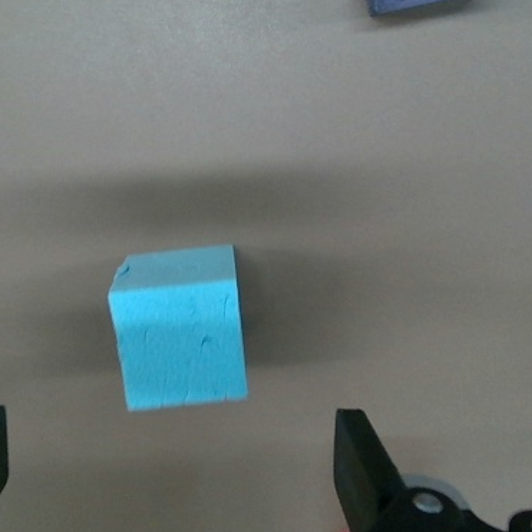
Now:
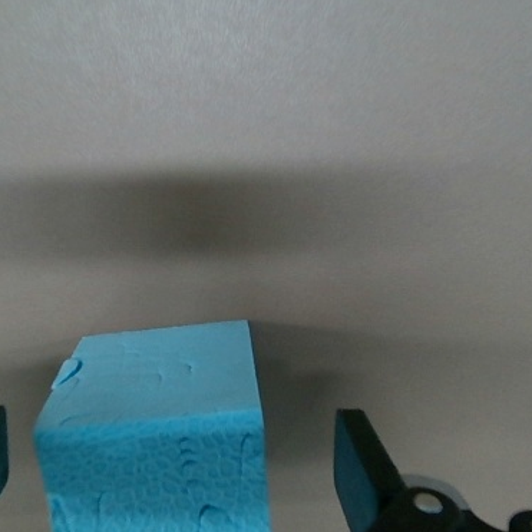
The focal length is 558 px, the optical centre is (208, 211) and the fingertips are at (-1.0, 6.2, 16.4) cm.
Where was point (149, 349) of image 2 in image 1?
[170, 259]
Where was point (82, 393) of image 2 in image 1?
[132, 278]
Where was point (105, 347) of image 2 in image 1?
[143, 259]
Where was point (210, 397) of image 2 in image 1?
[206, 277]
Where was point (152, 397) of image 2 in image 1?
[173, 278]
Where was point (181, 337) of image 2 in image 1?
[190, 253]
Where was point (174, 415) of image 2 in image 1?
[186, 285]
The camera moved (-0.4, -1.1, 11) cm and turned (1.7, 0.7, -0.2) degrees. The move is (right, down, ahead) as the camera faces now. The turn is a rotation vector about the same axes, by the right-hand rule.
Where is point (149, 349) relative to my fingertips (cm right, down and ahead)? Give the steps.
Same point in image 1: (170, 259)
Lens distortion: small
Corrected for the turn = (170, 259) rotated by (-1.7, -0.7, 0.2) degrees = (163, 276)
Parallax in y = 276 - 349 = -73 px
Pixels from centre = 276 - 211 = 65 px
Depth = (focal length * move down - pixels from centre * move ahead) / parallax = (558 * (-1.1) - 65 * 11) / (-73) = (-613.8 - 715) / (-73) = -1328.8 / (-73) = 18.2 cm
Right of the camera = (x - centre x) * depth / focal length = (149 - 208) * 18.2 / 558 = -1.9 cm
Down from the camera = (y - centre y) * depth / focal length = (349 - 211) * 18.2 / 558 = 4.5 cm
Offset = (right, down, depth) - fingertips = (-1.9, 4.5, 18.2) - (-1.0, 6.2, 16.4) = (-0.9, -1.7, 1.8) cm
Between the fingers? no
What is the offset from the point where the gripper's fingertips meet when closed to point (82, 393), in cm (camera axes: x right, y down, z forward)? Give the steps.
Same point in image 1: (132, 278)
Lens distortion: small
Corrected for the turn = (132, 278) rotated by (-1.7, -0.7, 0.2) degrees = (124, 295)
Parallax in y = 295 - 393 = -98 px
Pixels from centre = 295 - 211 = 84 px
Depth = (focal length * move down - pixels from centre * move ahead) / parallax = (558 * (-1.1) - 84 * 11) / (-98) = (-613.8 - 924) / (-98) = -1537.8 / (-98) = 15.7 cm
Right of the camera = (x - centre x) * depth / focal length = (82 - 208) * 15.7 / 558 = -3.5 cm
Down from the camera = (y - centre y) * depth / focal length = (393 - 211) * 15.7 / 558 = 5.1 cm
Offset = (right, down, depth) - fingertips = (-3.5, 5.1, 15.7) - (-1.0, 6.2, 16.4) = (-2.5, -1.1, -0.7) cm
Between the fingers? maybe
